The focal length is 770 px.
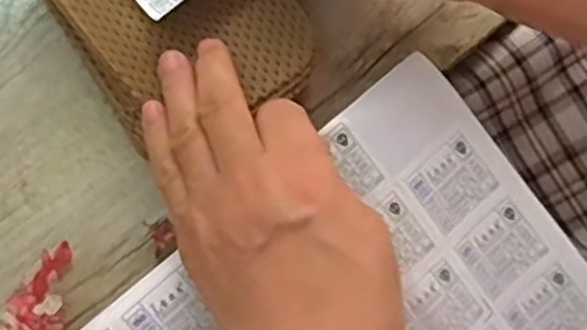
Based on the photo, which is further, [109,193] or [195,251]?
[109,193]

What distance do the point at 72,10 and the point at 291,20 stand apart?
0.326ft

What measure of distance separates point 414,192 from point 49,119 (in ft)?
0.580

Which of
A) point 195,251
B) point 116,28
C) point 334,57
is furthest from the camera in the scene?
point 334,57

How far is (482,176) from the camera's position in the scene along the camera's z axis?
37.1cm

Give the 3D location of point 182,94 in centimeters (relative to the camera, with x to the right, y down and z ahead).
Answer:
(-4.7, -3.0, 32.0)

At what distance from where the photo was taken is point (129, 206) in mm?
356

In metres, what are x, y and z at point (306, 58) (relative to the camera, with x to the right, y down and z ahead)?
(0.006, -0.048, 0.346)

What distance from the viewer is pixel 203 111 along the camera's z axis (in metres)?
0.300

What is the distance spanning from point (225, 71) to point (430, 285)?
0.138 meters

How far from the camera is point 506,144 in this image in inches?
15.97

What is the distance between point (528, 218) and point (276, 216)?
0.516 feet

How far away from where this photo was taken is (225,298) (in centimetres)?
28.7

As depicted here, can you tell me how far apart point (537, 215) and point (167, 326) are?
0.606ft

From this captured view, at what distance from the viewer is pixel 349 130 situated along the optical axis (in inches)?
13.74

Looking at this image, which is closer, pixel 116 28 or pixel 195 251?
pixel 195 251

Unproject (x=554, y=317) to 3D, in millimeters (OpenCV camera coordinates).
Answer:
(125, 73, 380)

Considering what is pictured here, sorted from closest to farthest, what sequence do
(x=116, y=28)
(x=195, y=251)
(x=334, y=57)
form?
(x=195, y=251), (x=116, y=28), (x=334, y=57)

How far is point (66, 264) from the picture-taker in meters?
0.348

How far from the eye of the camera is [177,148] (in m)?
0.305

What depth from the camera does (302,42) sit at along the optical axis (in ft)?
1.138
